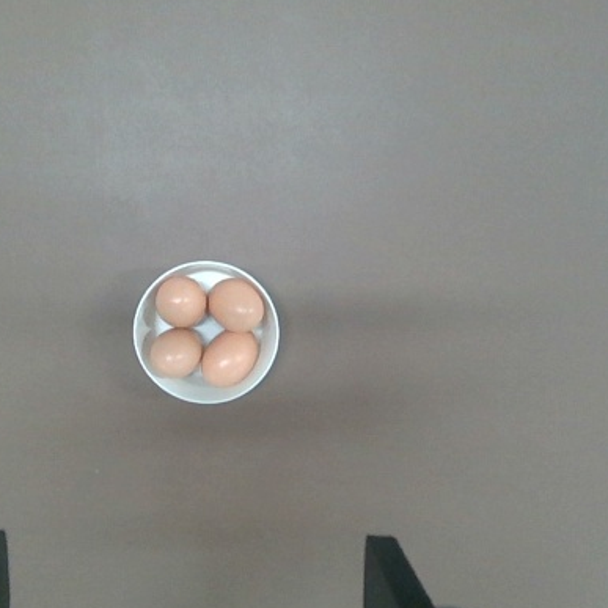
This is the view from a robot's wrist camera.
Query: If you stood in front of the camera looking at it, would the bowl at column 190, row 388 be on your right?
Result: yes
Query: Does moving the bowl at column 190, row 388 to the image centre require decreasing its x-coordinate?
Result: no
